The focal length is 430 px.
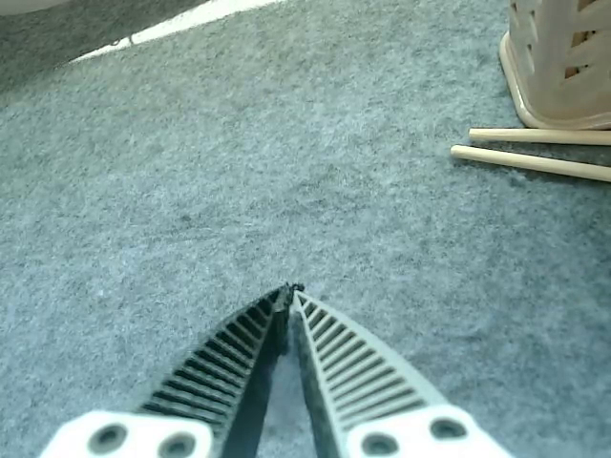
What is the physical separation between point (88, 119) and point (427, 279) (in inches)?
10.95

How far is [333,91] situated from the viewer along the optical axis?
24.5cm

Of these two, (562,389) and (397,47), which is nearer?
(562,389)

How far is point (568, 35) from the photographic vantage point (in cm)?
14.6

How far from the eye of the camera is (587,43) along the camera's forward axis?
146 millimetres

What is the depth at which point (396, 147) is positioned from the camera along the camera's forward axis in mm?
212

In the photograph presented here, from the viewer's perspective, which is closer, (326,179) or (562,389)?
(562,389)

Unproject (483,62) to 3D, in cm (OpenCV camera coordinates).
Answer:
(9.0, -8.4, 21.8)

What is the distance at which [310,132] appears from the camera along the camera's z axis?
23.7 centimetres

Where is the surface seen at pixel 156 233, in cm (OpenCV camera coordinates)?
(-8.4, 0.2, 24.3)

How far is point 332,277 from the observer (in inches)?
7.54

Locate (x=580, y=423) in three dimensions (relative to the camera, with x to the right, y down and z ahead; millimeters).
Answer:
(88, 62, 137)

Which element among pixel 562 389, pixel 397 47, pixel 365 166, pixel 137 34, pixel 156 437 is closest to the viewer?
pixel 156 437

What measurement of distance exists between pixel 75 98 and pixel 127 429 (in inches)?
13.52

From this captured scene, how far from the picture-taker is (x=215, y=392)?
0.273ft

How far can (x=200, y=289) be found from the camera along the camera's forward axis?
0.214 m

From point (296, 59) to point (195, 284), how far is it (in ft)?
0.501

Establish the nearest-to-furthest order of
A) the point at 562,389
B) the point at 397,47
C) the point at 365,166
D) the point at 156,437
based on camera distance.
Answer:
the point at 156,437
the point at 562,389
the point at 365,166
the point at 397,47

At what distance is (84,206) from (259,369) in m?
0.230

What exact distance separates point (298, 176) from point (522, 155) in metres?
0.104

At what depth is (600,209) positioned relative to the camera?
165 mm

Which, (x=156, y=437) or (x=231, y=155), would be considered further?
(x=231, y=155)

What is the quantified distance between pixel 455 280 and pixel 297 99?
141mm
